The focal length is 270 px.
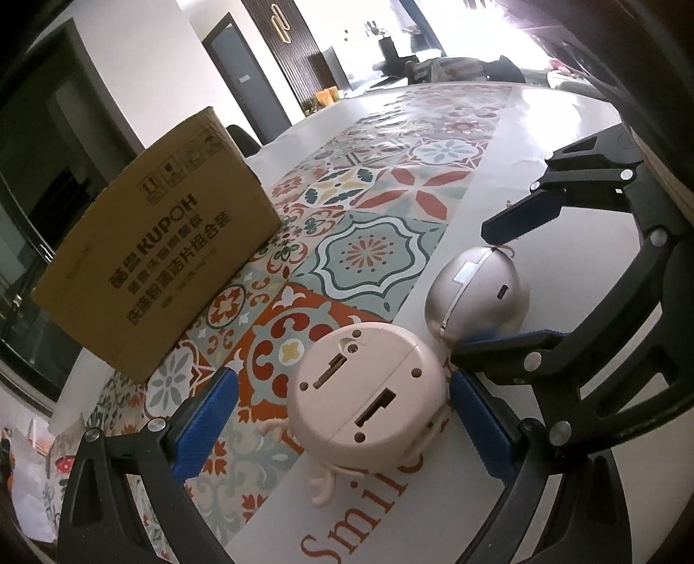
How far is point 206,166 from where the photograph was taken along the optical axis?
0.19 metres

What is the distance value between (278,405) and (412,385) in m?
0.09

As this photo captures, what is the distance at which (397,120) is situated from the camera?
0.39 meters

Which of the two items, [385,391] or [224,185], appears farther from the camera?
[224,185]

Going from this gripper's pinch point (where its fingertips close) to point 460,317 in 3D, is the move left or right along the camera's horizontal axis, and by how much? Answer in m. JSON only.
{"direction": "right", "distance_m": 0.052}

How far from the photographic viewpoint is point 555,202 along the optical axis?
0.10 metres

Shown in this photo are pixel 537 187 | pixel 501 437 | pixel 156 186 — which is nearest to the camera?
pixel 501 437

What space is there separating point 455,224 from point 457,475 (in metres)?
0.17

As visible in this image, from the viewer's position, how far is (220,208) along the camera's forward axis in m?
0.21

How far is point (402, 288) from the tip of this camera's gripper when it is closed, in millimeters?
66

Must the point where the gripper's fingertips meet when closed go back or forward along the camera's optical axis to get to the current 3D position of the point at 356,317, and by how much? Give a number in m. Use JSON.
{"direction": "forward", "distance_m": 0.037}

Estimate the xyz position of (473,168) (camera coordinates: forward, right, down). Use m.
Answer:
(0.224, 0.130, -0.127)

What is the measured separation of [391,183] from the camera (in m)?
0.26

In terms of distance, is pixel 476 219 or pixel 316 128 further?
pixel 316 128

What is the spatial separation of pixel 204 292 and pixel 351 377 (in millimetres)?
191

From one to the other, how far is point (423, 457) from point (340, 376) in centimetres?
5.6

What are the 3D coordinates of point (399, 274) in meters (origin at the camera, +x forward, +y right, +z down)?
(0.177, 0.037, -0.014)

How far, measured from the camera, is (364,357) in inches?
4.32

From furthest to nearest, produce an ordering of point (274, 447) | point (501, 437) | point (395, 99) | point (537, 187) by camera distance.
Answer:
point (395, 99) → point (274, 447) → point (537, 187) → point (501, 437)

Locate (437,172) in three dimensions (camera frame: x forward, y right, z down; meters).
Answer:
(0.241, 0.095, -0.125)

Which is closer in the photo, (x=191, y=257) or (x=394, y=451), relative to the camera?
(x=394, y=451)

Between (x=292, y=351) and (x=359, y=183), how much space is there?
0.20 metres

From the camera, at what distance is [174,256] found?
198mm

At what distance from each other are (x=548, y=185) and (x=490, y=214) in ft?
0.26

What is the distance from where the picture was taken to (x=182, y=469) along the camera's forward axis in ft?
0.19

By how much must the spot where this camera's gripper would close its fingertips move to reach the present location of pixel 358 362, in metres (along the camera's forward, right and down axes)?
(-0.022, 0.006, -0.006)

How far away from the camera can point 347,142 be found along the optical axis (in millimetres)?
391
